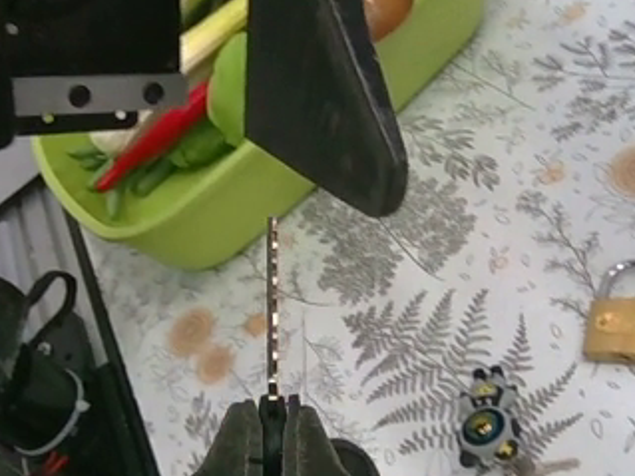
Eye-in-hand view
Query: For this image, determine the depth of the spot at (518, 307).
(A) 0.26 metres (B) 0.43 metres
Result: B
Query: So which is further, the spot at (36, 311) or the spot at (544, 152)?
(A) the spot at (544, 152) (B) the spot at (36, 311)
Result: B
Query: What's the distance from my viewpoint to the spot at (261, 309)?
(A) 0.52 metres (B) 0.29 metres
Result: A
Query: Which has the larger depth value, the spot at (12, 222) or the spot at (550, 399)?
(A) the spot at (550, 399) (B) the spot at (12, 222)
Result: B
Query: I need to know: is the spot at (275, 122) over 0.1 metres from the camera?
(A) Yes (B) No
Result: A
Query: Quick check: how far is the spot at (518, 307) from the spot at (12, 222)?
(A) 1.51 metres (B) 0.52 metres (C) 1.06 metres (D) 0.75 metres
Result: B
